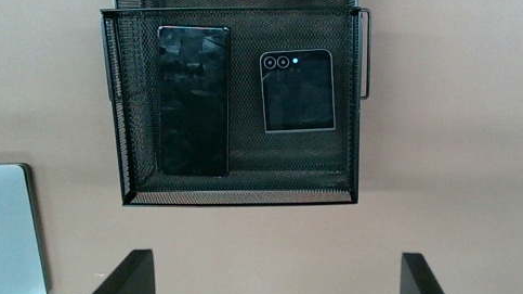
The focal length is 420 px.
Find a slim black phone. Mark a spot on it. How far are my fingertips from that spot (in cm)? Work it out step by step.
Where the fingertips would meet: at (281, 263), depth ≈ 16.4 cm
Slim black phone: at (194, 53), depth ≈ 42.2 cm
Ahead = object depth − fingertip depth = 42.2 − 16.4 = 25.8 cm
Right of the fingertips ≈ -10.5 cm
Down from the fingertips ≈ -11.6 cm
Straight-line distance = √(ahead² + right² + down²) = √(25.8² + (-10.5)² + (-11.6)²) = 30.2 cm
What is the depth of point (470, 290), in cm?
62.4
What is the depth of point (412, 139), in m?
0.576
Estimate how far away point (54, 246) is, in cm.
61.0
